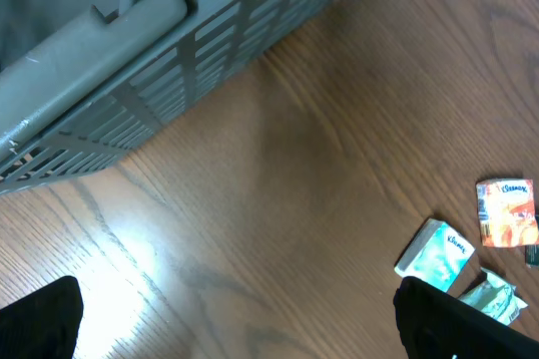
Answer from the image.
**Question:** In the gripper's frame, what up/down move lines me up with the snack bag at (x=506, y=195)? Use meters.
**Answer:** down: 0.097 m

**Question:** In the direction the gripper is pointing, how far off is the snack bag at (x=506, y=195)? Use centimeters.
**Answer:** 24.2 cm

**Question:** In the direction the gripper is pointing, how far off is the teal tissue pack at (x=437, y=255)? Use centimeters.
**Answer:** 20.4 cm

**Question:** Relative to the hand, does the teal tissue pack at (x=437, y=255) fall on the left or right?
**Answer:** right

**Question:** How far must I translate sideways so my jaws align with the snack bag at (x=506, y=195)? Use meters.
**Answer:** right: 0.298 m

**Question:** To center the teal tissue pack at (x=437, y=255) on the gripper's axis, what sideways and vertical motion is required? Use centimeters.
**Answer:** right: 21.5 cm, then down: 15.0 cm

